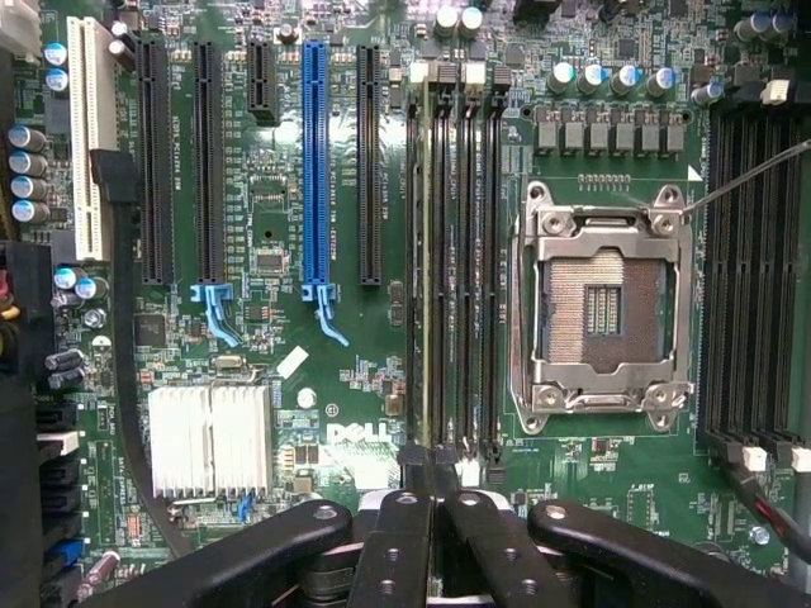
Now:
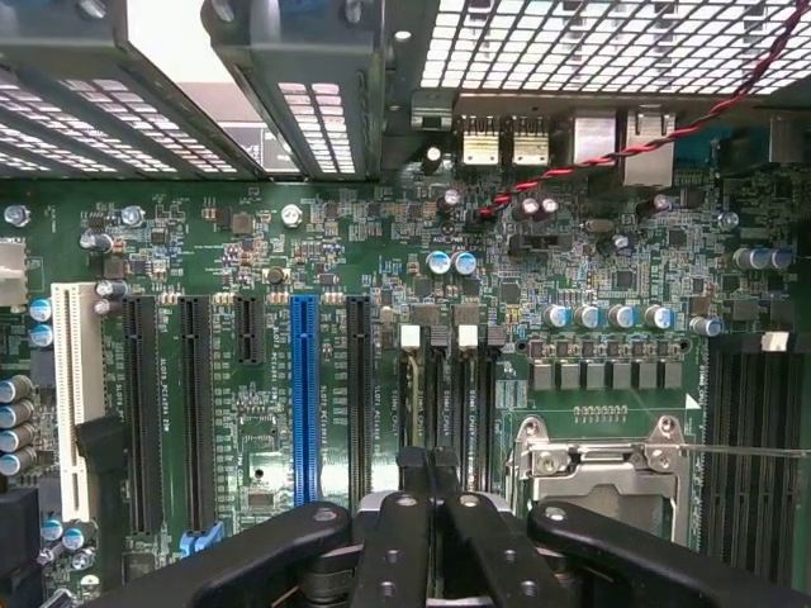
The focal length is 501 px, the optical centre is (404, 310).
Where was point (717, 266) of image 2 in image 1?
[718, 38]
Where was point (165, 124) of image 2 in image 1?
out of view
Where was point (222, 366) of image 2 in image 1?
[233, 125]
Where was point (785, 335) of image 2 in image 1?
[785, 83]
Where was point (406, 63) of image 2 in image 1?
out of view
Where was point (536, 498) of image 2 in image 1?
[542, 258]
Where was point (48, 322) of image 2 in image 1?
[63, 65]
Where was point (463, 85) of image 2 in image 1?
out of view
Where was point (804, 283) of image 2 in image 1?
[804, 58]
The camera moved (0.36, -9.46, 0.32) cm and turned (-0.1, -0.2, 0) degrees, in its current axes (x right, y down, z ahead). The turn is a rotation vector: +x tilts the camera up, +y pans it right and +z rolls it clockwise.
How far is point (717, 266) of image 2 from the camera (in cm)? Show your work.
In image 1: (718, 38)
Lens distortion: small
With the camera's turn undone = (718, 38) rotated by (0.1, 0.2, 0) degrees = (721, 36)
Parallax in y = 36 − 266 = -230 px
Pixels from centre = 36 − 310 = -274 px
Depth = (focal length × move down − pixels from centre × move ahead) / parallax = (501 × (-9.46) − (-274) × 0.32) / (-230) = (-4739.46 − (-87.68)) / (-230) = -4651.78 / (-230) = 20.2 cm
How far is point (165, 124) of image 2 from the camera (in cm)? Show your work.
In image 1: out of view, so can't triangulate
Depth ≈ 12.0 cm
